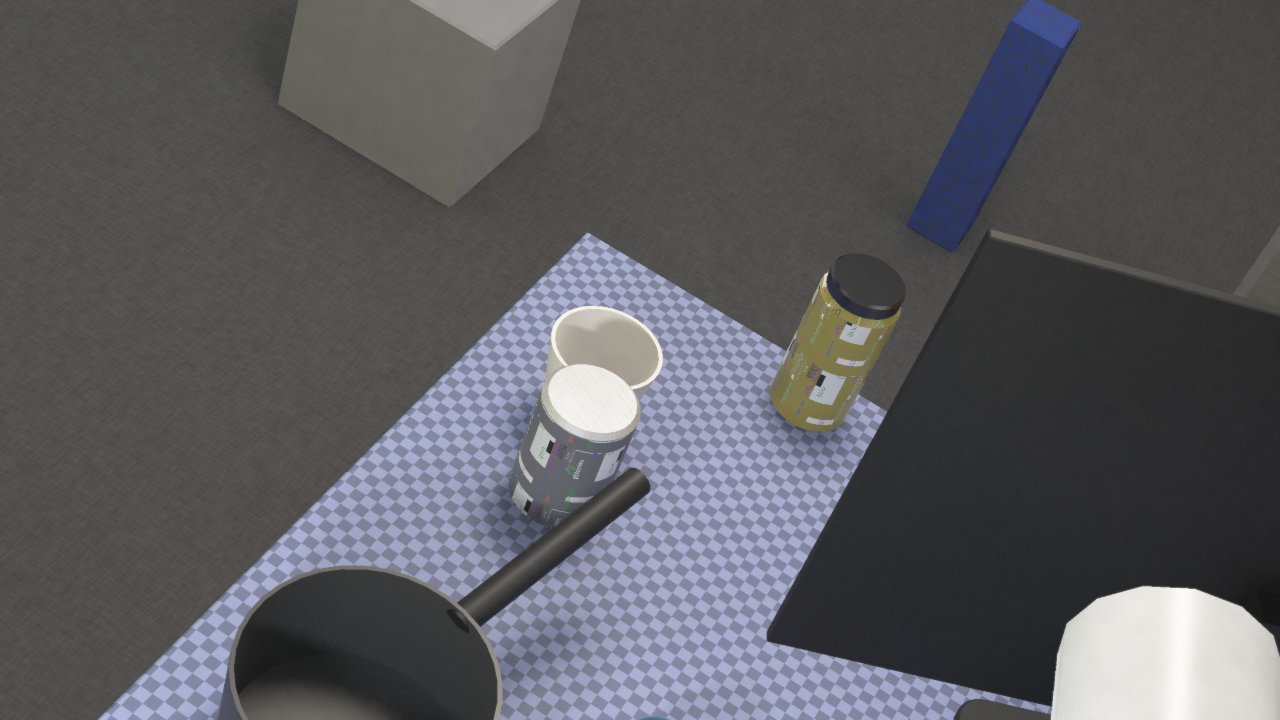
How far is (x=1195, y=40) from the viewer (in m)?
3.726

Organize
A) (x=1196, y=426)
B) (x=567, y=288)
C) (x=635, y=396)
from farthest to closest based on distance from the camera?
(x=567, y=288) → (x=635, y=396) → (x=1196, y=426)

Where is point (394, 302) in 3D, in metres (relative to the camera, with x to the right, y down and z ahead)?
(-0.327, -0.077, 2.630)

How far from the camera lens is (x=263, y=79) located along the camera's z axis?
2.872 meters

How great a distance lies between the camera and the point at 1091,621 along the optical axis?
0.973 metres

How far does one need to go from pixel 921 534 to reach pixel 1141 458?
5.57 inches

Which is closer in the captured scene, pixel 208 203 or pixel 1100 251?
pixel 208 203

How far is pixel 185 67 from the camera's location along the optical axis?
2.841m

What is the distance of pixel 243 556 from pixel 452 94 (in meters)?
0.738

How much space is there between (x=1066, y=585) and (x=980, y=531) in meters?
0.075

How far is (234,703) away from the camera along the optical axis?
3.860ft

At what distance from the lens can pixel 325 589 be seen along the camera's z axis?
1275 mm

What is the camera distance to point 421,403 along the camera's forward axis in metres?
1.517

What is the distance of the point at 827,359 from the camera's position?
1.557 m

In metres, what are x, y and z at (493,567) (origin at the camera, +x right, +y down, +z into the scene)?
(-0.106, 0.150, 1.425)

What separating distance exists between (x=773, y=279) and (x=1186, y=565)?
1.700 meters

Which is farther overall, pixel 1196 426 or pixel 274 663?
pixel 274 663
